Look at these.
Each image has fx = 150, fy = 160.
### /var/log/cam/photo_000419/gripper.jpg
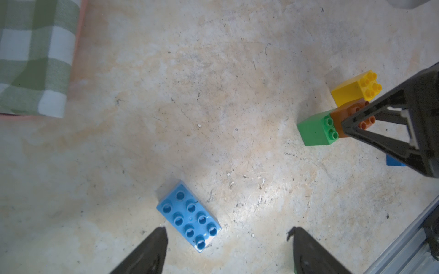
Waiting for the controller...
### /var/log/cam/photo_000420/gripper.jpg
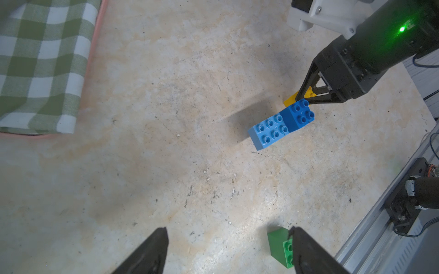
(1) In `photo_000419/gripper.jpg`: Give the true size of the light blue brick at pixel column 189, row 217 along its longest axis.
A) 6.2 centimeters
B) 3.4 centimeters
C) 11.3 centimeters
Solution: A
